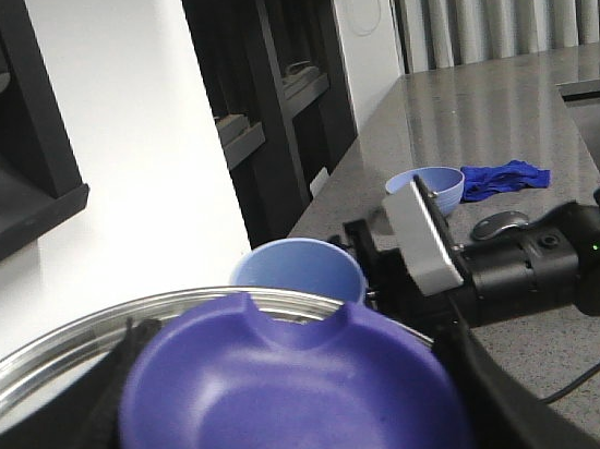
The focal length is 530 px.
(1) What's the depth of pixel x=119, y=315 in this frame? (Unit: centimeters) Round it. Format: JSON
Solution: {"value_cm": 18}
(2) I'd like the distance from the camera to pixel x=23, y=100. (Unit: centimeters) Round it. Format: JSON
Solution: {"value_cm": 43}
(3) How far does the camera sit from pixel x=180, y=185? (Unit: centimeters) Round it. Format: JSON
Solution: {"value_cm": 76}
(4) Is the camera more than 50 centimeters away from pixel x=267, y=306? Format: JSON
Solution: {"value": false}
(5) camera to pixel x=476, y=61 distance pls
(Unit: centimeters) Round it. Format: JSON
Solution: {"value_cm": 247}
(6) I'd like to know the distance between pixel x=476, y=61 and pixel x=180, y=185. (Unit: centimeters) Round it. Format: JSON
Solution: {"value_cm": 210}
